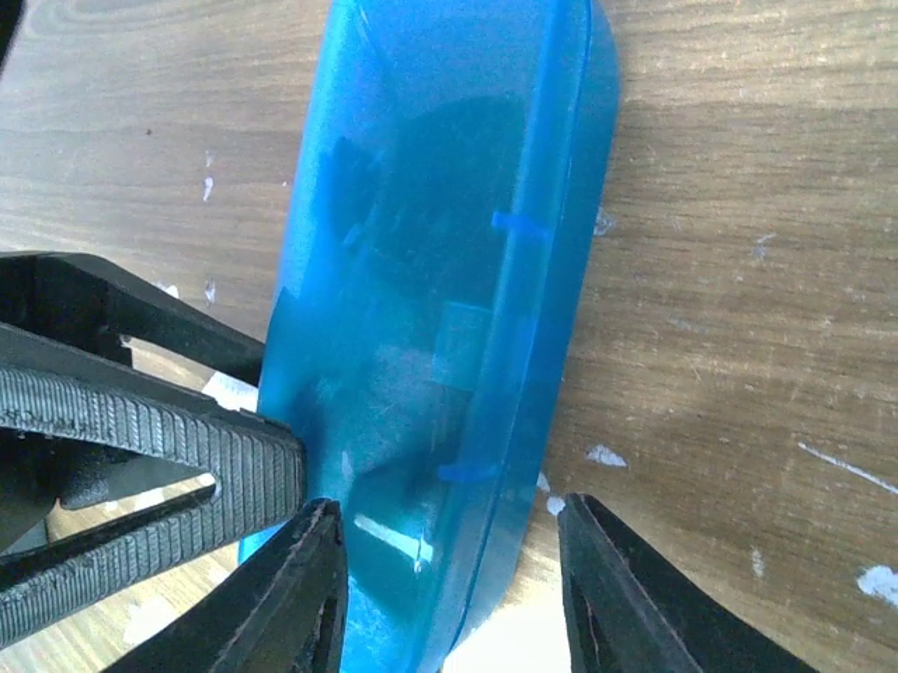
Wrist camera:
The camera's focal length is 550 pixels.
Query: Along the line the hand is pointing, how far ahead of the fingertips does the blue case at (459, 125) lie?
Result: 4.2 cm
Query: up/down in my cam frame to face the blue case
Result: Up
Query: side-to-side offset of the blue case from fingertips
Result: Right 0.1 cm
